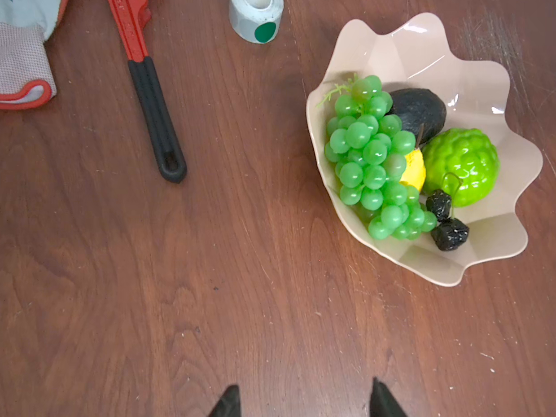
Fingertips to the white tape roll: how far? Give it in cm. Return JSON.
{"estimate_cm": 35.2}

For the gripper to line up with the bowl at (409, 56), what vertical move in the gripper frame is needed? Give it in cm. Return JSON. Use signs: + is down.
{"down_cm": -9.2}

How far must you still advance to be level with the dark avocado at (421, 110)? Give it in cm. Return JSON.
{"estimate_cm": 24.9}

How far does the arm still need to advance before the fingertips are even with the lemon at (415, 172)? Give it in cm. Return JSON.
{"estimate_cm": 21.1}

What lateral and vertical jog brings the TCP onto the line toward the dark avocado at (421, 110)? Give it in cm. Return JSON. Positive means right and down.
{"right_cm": 11.4, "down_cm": -4.7}

